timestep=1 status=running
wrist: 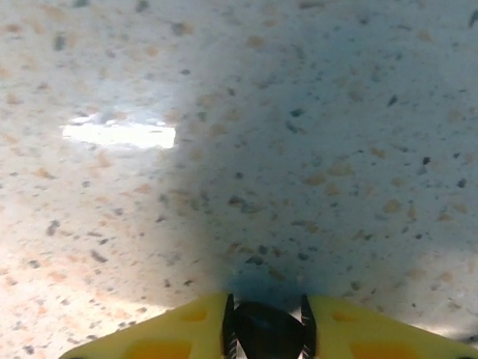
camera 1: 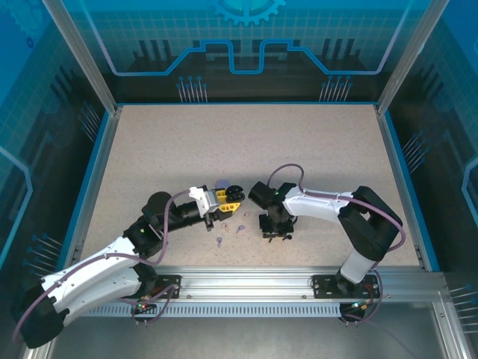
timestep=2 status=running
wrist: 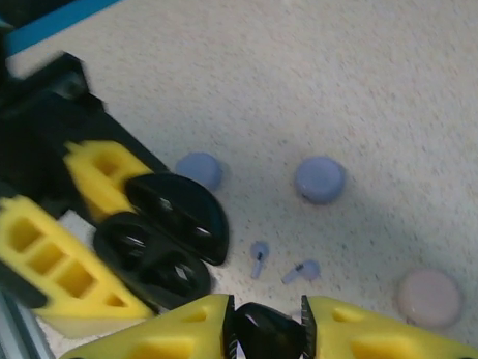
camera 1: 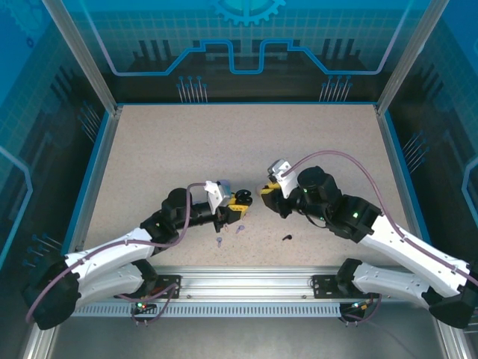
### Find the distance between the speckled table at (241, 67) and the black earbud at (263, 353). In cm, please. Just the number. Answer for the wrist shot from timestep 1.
5.9

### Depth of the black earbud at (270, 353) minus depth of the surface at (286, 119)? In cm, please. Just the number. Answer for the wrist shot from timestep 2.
-37.8

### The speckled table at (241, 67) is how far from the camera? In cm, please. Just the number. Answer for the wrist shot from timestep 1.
6.6

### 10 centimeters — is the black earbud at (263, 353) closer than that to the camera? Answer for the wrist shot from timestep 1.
yes

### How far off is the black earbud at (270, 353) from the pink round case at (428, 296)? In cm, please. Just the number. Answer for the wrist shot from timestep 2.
28.2

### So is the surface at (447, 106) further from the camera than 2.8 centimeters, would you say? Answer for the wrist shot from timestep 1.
yes

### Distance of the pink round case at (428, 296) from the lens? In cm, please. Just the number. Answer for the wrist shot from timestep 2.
32.2

